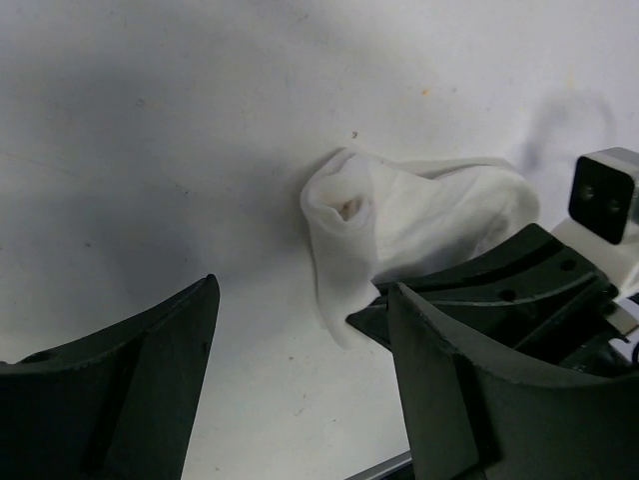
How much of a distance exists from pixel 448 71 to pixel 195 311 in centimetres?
15.7

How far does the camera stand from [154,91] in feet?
0.379

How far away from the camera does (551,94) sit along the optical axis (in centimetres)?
25.0

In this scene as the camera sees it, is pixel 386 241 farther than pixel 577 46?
No

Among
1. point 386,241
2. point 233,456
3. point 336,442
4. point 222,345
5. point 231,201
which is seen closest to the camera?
point 231,201

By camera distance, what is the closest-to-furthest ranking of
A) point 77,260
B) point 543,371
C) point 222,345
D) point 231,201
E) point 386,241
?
point 543,371 → point 77,260 → point 231,201 → point 222,345 → point 386,241

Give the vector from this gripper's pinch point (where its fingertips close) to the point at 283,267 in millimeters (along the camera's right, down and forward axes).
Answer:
(-10, -6, 33)

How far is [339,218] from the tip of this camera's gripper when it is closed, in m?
0.035

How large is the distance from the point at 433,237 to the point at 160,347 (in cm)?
18.2

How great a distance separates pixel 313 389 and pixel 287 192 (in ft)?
0.473

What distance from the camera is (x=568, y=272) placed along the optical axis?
0.632ft

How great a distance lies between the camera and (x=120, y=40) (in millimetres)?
105

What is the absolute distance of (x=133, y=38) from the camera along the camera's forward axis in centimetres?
10.6

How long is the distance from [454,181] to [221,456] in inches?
8.22

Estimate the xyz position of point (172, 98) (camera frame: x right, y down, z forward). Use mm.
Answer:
(-45, -44, 119)

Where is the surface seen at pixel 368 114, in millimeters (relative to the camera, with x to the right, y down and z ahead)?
(22, -55, 169)

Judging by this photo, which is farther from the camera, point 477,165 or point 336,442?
point 336,442

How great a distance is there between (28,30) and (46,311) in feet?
0.275

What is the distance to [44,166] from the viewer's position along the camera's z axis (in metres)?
0.108

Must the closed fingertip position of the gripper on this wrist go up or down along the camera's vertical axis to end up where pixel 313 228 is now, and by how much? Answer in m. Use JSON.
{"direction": "up", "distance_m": 0.024}

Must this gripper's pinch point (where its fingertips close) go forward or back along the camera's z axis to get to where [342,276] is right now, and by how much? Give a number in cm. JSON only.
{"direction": "forward", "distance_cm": 3.7}

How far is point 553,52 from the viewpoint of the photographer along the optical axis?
229mm

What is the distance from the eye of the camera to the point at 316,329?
22.1cm

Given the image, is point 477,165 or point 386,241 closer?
point 386,241

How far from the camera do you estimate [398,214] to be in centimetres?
20.7

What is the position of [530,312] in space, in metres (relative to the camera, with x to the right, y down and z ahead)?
(0.108, 0.036, 0.198)

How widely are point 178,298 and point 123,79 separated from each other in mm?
65
